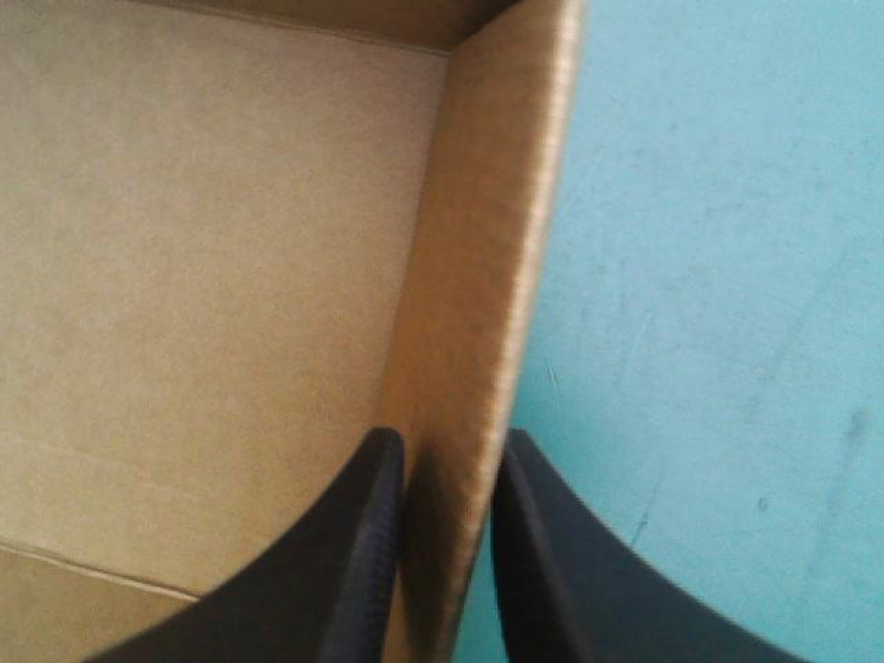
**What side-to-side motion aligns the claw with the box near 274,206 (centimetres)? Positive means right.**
-5.2

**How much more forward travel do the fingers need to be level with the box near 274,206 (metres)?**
0.101

